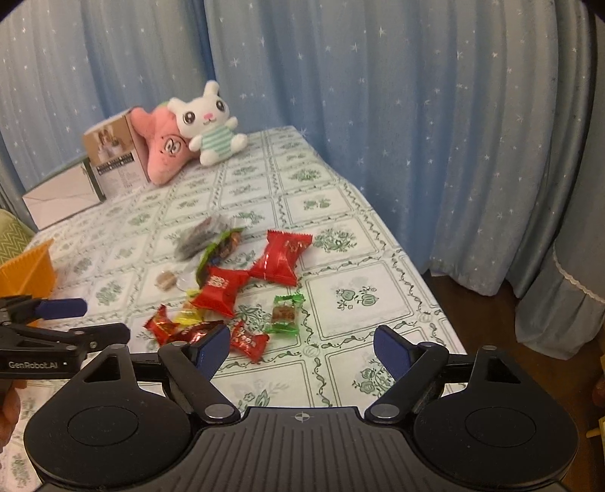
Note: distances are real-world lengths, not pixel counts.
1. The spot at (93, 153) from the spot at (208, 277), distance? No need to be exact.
53 centimeters
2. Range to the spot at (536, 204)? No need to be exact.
76 centimeters
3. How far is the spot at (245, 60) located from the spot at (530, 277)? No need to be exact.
132 centimeters
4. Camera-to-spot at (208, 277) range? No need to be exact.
29 centimeters
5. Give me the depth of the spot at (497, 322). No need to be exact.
100 centimeters
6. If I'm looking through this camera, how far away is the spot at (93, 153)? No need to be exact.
51 centimeters
